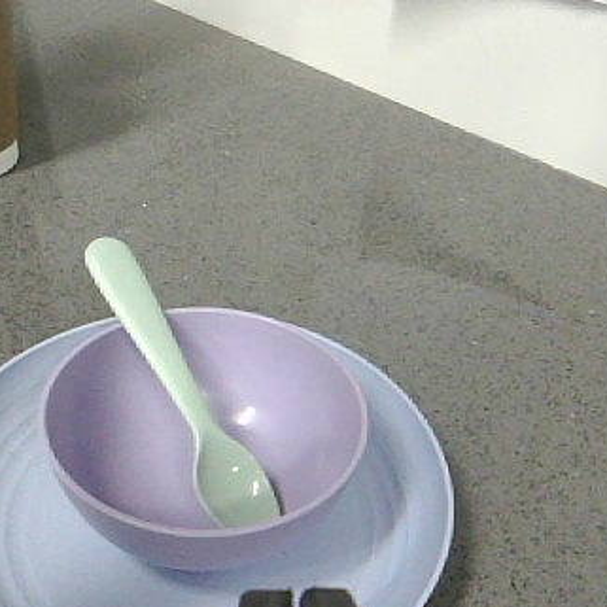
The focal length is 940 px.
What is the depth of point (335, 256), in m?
0.564
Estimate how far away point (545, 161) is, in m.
0.670
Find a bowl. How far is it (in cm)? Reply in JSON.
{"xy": [282, 392], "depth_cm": 43.5}
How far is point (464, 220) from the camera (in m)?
0.606
